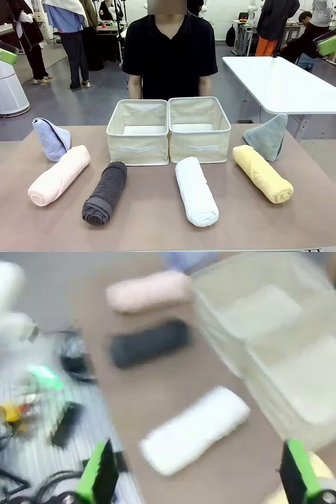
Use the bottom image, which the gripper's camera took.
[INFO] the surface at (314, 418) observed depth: 23.8 inches
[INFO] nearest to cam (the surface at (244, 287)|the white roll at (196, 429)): the white roll at (196, 429)
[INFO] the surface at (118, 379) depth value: 30.3 inches
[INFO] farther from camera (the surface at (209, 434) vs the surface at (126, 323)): the surface at (126, 323)
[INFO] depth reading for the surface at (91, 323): 35.4 inches
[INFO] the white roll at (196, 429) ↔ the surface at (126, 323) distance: 16.6 inches
